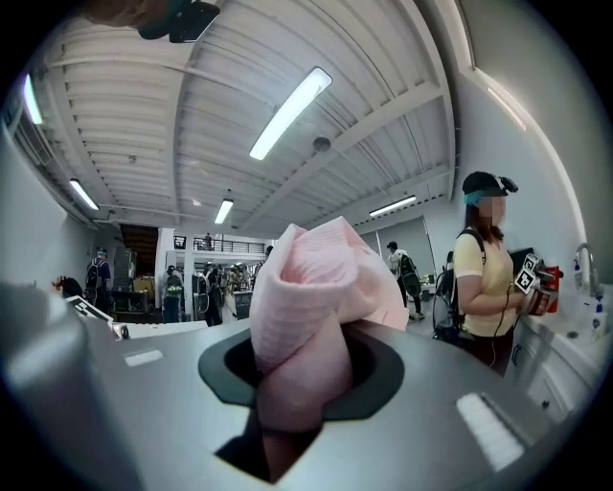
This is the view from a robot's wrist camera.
Range to point (189, 223), in m? Number only. 3.40
Tell me how far into the scene point (176, 198) sits, measured from the camera. In m, please. Number only. 2.32
Depth of point (421, 270) minus depth of point (213, 132), in m? Number only. 2.05
Distance of point (344, 210) relative to point (176, 198), in m? Number only. 4.02
